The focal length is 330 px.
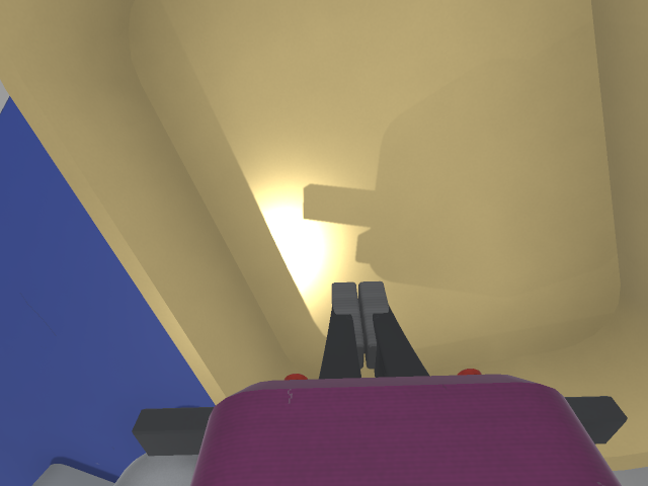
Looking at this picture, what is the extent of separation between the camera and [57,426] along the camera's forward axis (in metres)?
0.226

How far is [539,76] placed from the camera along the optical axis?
0.097 meters

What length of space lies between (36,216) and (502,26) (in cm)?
20.1

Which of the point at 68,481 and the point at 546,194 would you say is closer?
the point at 546,194

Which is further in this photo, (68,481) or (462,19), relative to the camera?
(68,481)

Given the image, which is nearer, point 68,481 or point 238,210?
point 238,210

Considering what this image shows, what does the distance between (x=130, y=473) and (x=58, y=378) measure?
0.077 m

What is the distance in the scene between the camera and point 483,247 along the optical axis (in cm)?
12.1

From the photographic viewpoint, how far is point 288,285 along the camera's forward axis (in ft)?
0.467

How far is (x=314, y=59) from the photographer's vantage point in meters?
0.106

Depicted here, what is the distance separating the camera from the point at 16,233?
6.36 inches

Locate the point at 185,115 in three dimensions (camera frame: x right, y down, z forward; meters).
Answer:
(-0.050, -0.046, 0.120)

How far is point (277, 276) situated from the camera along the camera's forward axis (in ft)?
0.464

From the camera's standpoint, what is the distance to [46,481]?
23.3cm

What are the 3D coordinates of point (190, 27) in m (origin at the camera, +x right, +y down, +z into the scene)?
(-0.044, -0.070, 0.108)

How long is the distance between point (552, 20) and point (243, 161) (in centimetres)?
10.3

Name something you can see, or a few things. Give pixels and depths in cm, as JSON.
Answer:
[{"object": "tray", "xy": [362, 176], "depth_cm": 11.8}]

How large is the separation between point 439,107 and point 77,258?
17.4 centimetres
